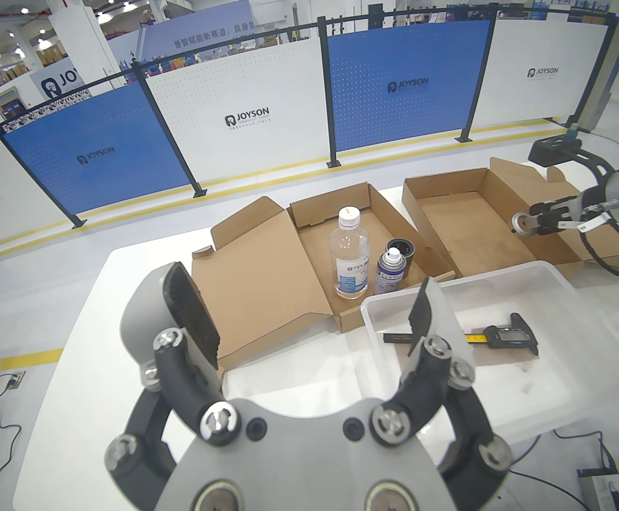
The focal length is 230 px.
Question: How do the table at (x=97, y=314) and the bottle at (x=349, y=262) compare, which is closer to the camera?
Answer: The bottle is closest.

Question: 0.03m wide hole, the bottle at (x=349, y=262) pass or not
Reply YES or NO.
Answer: NO

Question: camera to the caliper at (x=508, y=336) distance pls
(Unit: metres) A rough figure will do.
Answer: 0.34m.

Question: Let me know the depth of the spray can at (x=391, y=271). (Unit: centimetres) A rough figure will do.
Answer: Maybe 37cm.

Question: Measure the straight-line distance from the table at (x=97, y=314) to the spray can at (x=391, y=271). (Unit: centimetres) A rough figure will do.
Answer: ~65cm

